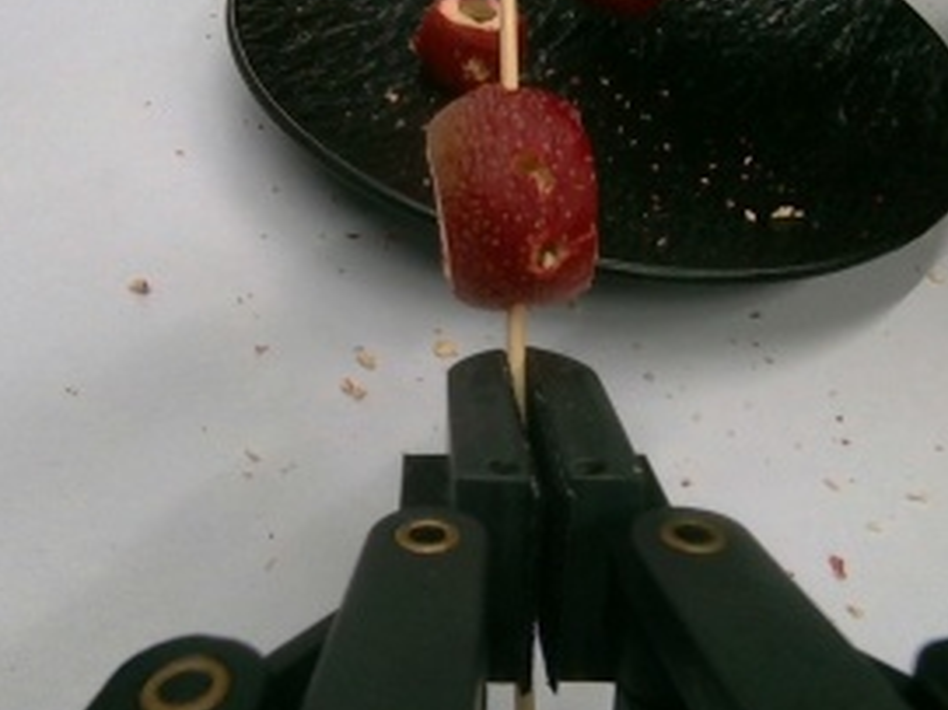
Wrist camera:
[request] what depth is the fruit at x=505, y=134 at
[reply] 0.081 metres.
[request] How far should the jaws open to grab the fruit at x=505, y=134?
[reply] 0.018 metres.
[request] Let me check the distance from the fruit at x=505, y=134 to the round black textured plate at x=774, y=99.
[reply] 0.174 metres.
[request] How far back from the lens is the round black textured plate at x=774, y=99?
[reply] 0.220 metres.
